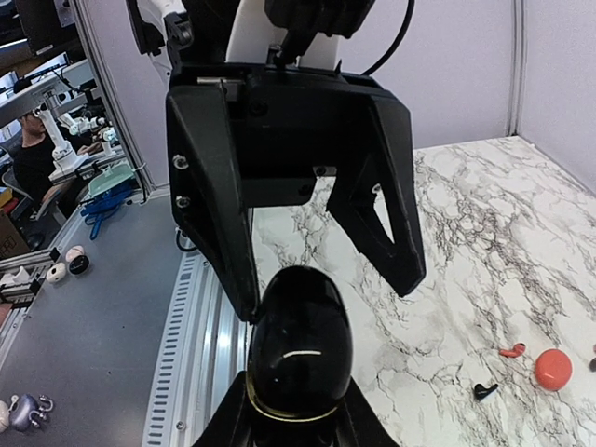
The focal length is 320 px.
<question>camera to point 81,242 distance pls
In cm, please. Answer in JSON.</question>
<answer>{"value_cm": 66.9}</answer>
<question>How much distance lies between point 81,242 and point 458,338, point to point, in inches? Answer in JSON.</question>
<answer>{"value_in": 31.1}</answer>
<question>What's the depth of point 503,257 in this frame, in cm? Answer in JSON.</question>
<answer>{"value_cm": 40.6}</answer>
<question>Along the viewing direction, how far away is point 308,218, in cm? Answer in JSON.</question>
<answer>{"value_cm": 57.6}</answer>
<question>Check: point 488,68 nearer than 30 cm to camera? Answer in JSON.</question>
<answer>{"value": false}</answer>
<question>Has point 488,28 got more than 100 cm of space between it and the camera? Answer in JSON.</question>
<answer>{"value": false}</answer>
